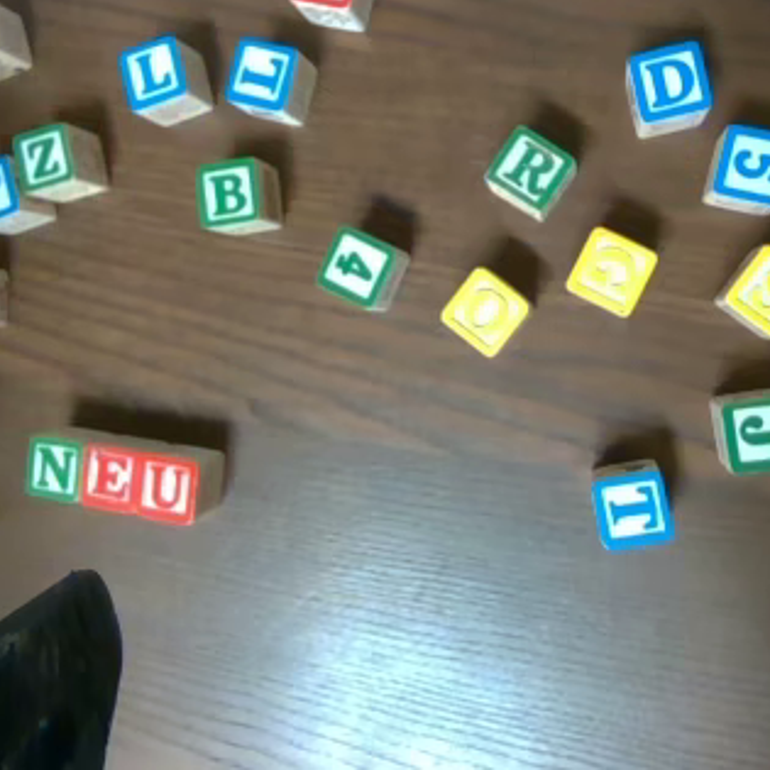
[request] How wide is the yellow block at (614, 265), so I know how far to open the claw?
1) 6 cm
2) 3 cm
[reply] 2
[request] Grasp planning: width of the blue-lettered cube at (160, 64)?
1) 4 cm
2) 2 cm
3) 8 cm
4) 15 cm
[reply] 1
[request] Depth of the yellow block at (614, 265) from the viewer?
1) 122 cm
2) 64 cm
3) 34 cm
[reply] 3
